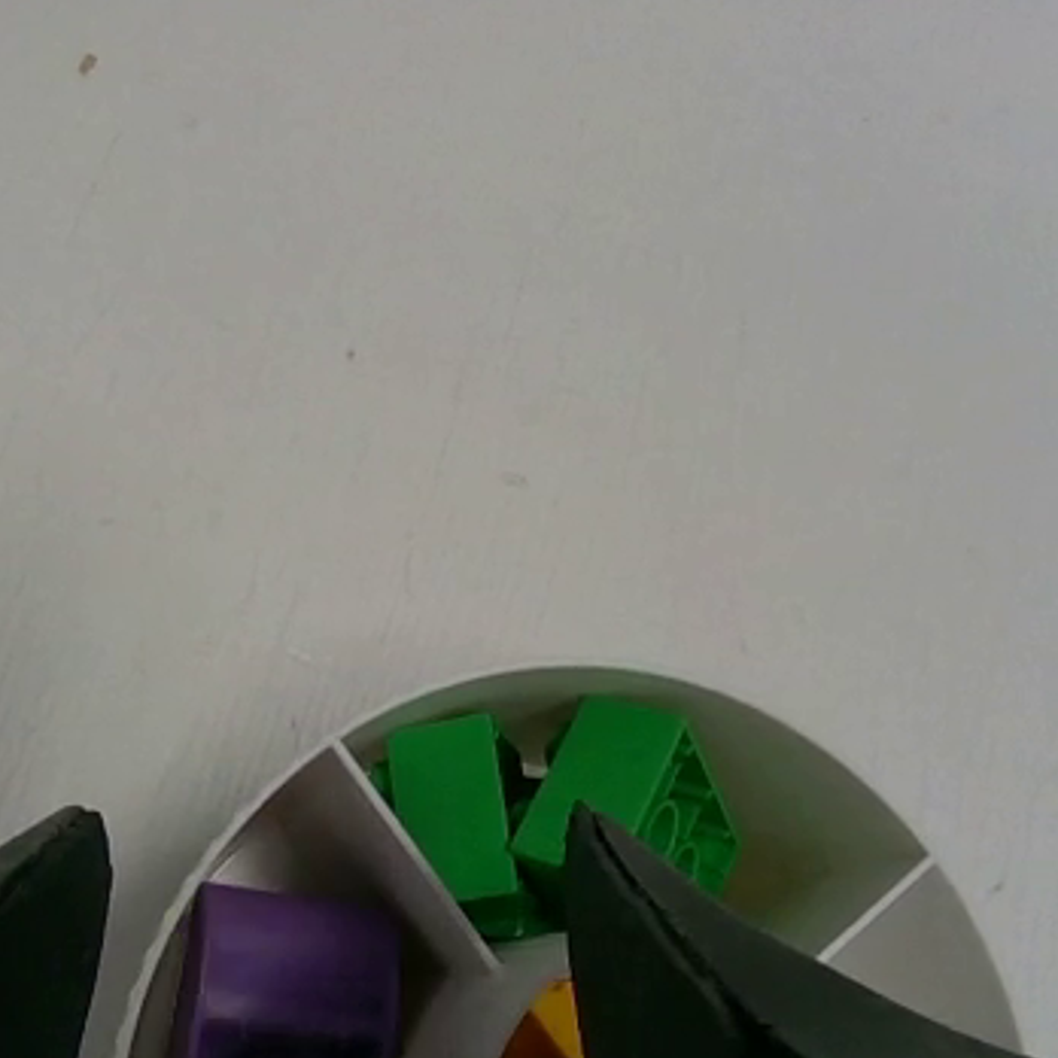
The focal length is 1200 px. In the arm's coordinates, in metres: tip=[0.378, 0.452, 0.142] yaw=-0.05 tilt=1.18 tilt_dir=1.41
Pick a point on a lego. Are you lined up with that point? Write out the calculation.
Lego: at (284, 1023)
Where the gripper would land if lowered vertically: (276, 879)
Gap right in the picture: about 0.002 m
Gap up in the picture: about -0.022 m
Picture right, in the arm's axes = (cos(yaw), sin(yaw)) = (cos(-0.05), sin(-0.05)) = (0.999, -0.050)
Picture up, in the arm's axes = (-sin(yaw), cos(yaw)) = (0.050, 0.999)
Move = gap right * picture right + gap up * picture up = 0.002 * (0.999, -0.050) + (-0.022) * (0.050, 0.999) = (0.001, -0.022) m
Goal = tip + move = (0.378, 0.452) + (0.001, -0.022) = (0.379, 0.430) m
Length of the move = sqrt(0.001^2 + (-0.022)^2) = 0.022 m
Lined up (within 0.02 m)? 0.022 >= 0.02, so no
